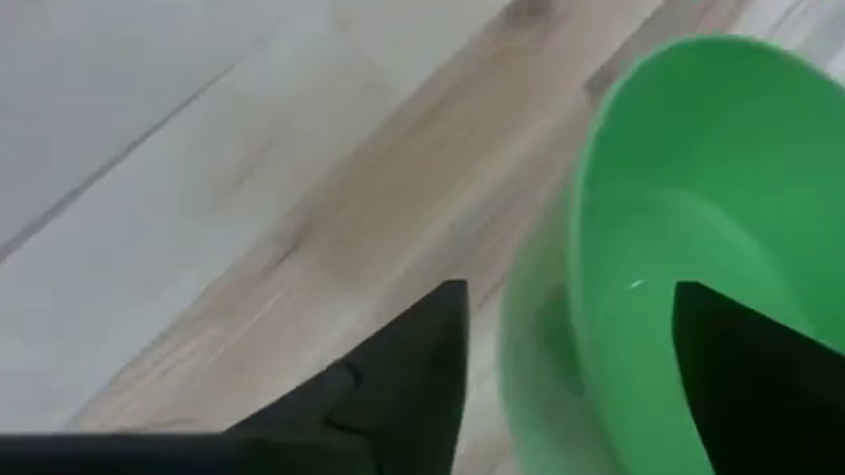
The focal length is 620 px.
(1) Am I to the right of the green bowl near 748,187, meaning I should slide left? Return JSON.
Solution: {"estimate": false}
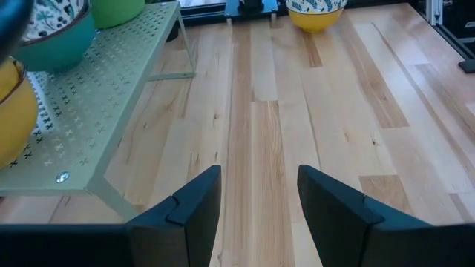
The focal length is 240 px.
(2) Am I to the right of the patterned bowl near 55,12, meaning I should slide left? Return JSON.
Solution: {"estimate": true}
